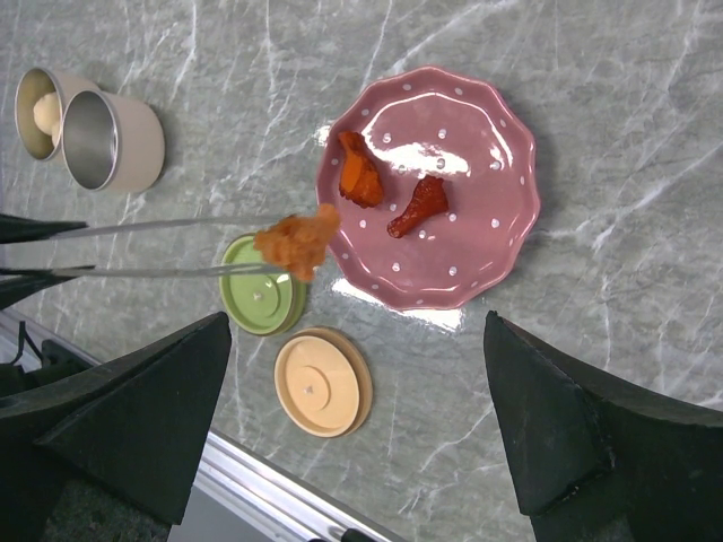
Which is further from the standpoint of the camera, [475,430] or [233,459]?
[233,459]

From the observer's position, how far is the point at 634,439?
63 millimetres

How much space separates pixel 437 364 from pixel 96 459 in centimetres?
33.8

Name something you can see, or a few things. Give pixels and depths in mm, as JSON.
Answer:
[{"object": "green lid", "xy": [262, 295], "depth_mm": 470}, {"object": "plate", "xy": [473, 260], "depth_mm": 358}, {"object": "orange chunk", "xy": [295, 242], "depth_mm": 260}]

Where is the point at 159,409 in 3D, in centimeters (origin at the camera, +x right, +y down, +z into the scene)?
(-4.8, 3.2, 10.1)

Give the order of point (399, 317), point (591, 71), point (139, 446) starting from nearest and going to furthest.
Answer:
point (139, 446) < point (591, 71) < point (399, 317)

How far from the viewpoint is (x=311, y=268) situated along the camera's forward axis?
271 millimetres

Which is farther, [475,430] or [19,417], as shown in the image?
[475,430]

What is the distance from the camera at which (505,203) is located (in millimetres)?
340

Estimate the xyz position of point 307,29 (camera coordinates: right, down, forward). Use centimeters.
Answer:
(-5.9, -22.8, 42.0)

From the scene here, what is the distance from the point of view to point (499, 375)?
5.09 inches

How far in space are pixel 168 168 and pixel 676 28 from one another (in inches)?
20.24

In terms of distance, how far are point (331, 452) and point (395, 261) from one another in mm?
222

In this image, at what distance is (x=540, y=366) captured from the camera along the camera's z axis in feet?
0.320

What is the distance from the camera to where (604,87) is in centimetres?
30.7

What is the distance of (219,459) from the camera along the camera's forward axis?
556 mm

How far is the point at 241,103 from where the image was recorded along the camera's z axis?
0.471 metres

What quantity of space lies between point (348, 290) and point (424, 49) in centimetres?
22.4
